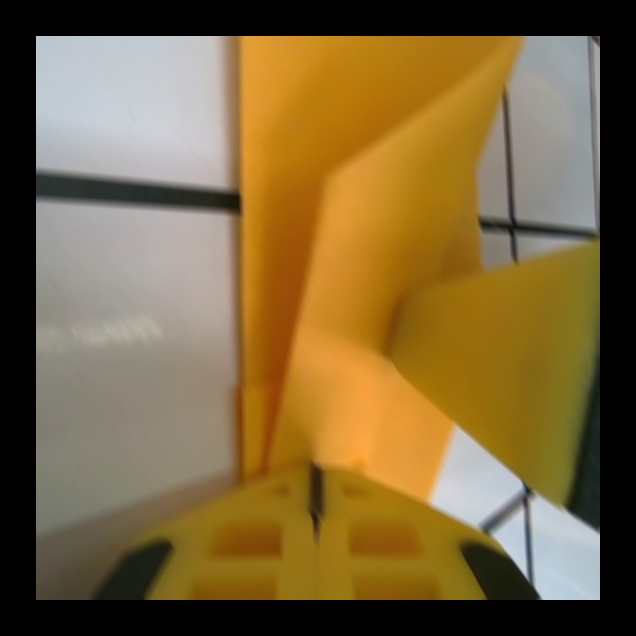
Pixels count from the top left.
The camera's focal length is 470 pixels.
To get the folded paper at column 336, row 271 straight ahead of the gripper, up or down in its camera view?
The gripper, to aim squarely at the folded paper at column 336, row 271, must move in the image up.
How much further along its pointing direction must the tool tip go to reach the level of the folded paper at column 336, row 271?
The axial distance from the jaws to the folded paper at column 336, row 271 is 0.5 inches.
